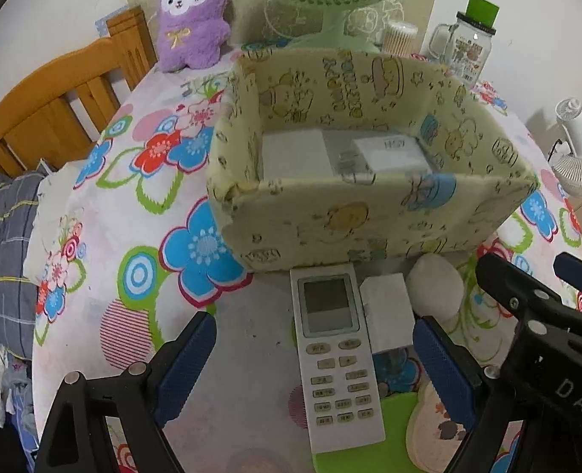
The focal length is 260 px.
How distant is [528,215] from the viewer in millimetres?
210

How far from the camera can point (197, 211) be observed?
8.64 inches

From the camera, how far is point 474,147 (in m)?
0.16

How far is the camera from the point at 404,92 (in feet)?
0.67

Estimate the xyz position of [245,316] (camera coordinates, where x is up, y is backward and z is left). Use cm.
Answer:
(-5.6, -17.6, 3.2)

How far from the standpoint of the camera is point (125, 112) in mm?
312

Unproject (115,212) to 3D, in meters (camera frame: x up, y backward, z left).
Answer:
(0.026, -0.223, 0.181)

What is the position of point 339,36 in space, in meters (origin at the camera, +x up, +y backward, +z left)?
(0.313, -0.315, -0.067)

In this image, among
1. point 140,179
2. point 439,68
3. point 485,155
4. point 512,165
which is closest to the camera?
point 512,165

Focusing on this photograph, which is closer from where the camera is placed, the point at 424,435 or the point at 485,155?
the point at 424,435

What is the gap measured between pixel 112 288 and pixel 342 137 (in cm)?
25.6

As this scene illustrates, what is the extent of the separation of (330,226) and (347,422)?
0.11 metres

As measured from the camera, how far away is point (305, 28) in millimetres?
385

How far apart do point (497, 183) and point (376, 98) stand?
0.493 ft

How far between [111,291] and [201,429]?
0.14 metres

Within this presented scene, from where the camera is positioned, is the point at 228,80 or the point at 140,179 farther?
the point at 140,179

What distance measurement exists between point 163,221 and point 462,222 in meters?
0.23

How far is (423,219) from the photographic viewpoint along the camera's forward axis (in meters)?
0.13

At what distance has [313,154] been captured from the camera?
0.20 metres

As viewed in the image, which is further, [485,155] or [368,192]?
[485,155]

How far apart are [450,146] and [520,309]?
0.578 feet

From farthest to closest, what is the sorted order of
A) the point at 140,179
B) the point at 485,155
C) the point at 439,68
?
the point at 140,179 → the point at 439,68 → the point at 485,155

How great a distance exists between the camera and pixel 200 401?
0.485 ft
